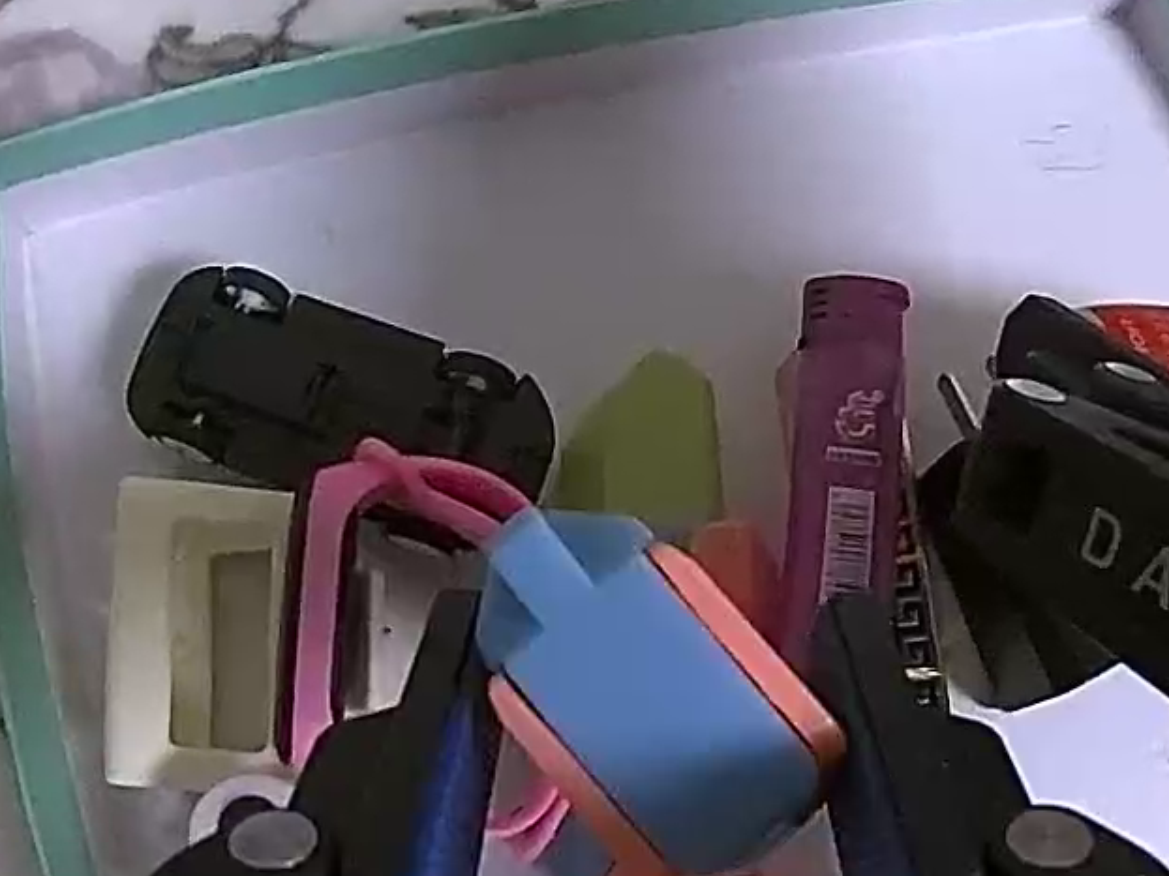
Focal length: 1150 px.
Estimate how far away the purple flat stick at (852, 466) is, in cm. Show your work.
Real size ≈ 2.1 cm
Edges: (786, 464), (906, 469)
Size in pixels = √((906 - 786)² + (469 - 464)²) = 120 px
Depth = focal length × real size / size in pixels = 1150 × 2.1 / 120 = 20.1 cm
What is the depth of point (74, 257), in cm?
21.6
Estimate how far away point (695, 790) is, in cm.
9.4
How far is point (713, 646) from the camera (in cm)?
9.9
